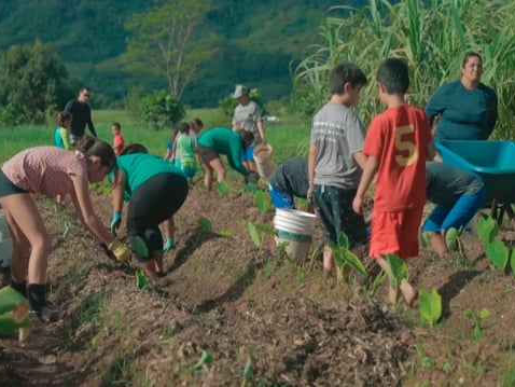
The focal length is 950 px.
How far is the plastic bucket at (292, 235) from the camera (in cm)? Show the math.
Edge pixels: (295, 209), (295, 260)
Actual span ≈ 34.2 cm
Span in the image = 260 - 209 = 51 px
Depth = focal length × actual span / span in the image = 950 × 34.2 / 51 = 637.1 cm
